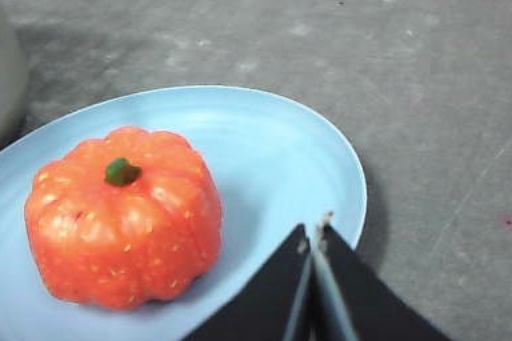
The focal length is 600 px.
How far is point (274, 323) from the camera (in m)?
0.086
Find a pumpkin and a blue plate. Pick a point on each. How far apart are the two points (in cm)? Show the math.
Pumpkin: at (123, 215), depth ≈ 23.2 cm
Blue plate: at (283, 165), depth ≈ 32.6 cm
Difference across the image ≈ 5.8 cm
Depth difference = 32.6 - 23.2 = 9.4 cm
Total distance = sqrt(difference across the image^2 + depth difference^2) = sqrt(5.8^2 + 9.4^2) = 11.0 cm
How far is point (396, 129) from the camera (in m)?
0.355
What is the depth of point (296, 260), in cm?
10.8
